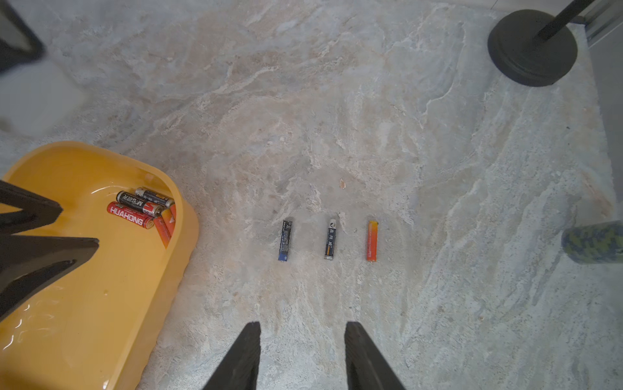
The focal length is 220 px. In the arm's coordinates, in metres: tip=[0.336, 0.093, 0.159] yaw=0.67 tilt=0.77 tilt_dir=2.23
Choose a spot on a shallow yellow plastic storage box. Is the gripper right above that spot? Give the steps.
Shallow yellow plastic storage box: pixel (79, 337)
Spot straight below the gripper: (302, 300)
Offset right in the picture ≈ -0.229 m
Offset up in the picture ≈ -0.035 m
Picture right, in the arm's axes = (cos(yaw), sin(yaw)) = (cos(0.67), sin(0.67)) = (0.784, 0.621)
Picture up, in the arm's axes = (-sin(yaw), cos(yaw)) = (-0.621, 0.784)
Move = offset right × picture right + offset up × picture up = -0.229 × (0.784, 0.621) + (-0.035) × (-0.621, 0.784) = (-0.158, -0.170) m
Target = tip + move = (0.336, 0.093) + (-0.158, -0.170) = (0.178, -0.077) m
Distance to move = √((-0.158)² + (-0.170)²) = 0.232 m
Lined up (within 0.02 m)? 0.232 ≥ 0.02, so no
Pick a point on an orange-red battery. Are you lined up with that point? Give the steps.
Orange-red battery: pixel (373, 225)
Spot straight below the gripper: (302, 300)
Offset right in the picture ≈ 0.080 m
Offset up in the picture ≈ 0.076 m
Picture right, in the arm's axes = (cos(yaw), sin(yaw)) = (cos(0.67), sin(0.67)) = (0.784, 0.621)
Picture up, in the arm's axes = (-sin(yaw), cos(yaw)) = (-0.621, 0.784)
Move = offset right × picture right + offset up × picture up = 0.080 × (0.784, 0.621) + 0.076 × (-0.621, 0.784) = (0.016, 0.109) m
Target = tip + move = (0.336, 0.093) + (0.016, 0.109) = (0.352, 0.202) m
Distance to move = √(0.016² + 0.109²) = 0.110 m
Lined up (within 0.02 m)? 0.110 ≥ 0.02, so no
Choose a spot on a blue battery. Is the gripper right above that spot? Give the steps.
Blue battery: pixel (284, 245)
Spot straight below the gripper: (302, 300)
Offset right in the picture ≈ -0.020 m
Offset up in the picture ≈ 0.053 m
Picture right, in the arm's axes = (cos(yaw), sin(yaw)) = (cos(0.67), sin(0.67)) = (0.784, 0.621)
Picture up, in the arm's axes = (-sin(yaw), cos(yaw)) = (-0.621, 0.784)
Move = offset right × picture right + offset up × picture up = -0.020 × (0.784, 0.621) + 0.053 × (-0.621, 0.784) = (-0.049, 0.029) m
Target = tip + move = (0.336, 0.093) + (-0.049, 0.029) = (0.287, 0.122) m
Distance to move = √((-0.049)² + 0.029²) = 0.057 m
Lined up (within 0.02 m)? 0.057 ≥ 0.02, so no
